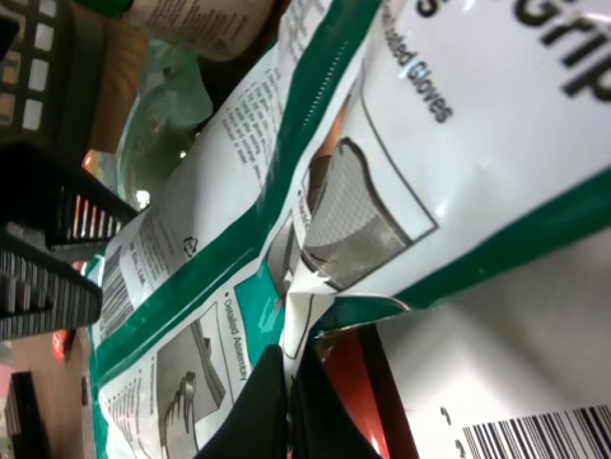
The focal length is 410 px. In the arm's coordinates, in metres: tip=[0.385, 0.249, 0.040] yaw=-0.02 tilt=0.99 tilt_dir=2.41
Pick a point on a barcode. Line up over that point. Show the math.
Barcode: pixel (569, 434)
Going straight down, the gripper lands at: (395, 359)
Offset right in the image ≈ 0.042 m
Offset up in the image ≈ -0.012 m
Image right, in the arm's axes = (cos(yaw), sin(yaw)) = (cos(-0.02), sin(-0.02)) = (1.000, -0.020)
Image up, in the arm's axes = (-sin(yaw), cos(yaw)) = (0.020, 1.000)
Move = offset right * image right + offset up * image up = 0.042 * (1.000, -0.020) + (-0.012) * (0.020, 1.000) = (0.042, -0.013) m
Goal = tip + move = (0.385, 0.249) + (0.042, -0.013) = (0.427, 0.236) m
Length of the move = sqrt(0.042^2 + (-0.013)^2) = 0.044 m
Lined up before moving (within 0.02 m)? 0.044 >= 0.02, so no
